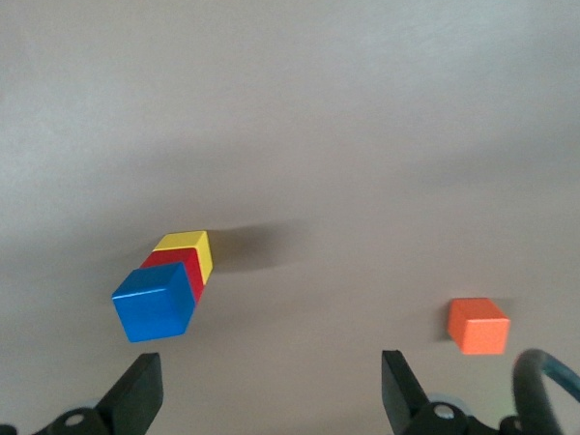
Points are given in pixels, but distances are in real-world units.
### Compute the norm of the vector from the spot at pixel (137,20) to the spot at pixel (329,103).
20.8 centimetres

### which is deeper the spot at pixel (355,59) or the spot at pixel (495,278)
the spot at pixel (495,278)

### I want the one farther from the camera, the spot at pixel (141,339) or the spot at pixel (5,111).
the spot at pixel (5,111)

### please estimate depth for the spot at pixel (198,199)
43.0 centimetres

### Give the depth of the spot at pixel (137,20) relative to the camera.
37.2 centimetres

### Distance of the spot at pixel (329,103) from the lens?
39.8 centimetres

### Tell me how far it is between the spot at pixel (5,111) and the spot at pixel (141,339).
29.1 centimetres

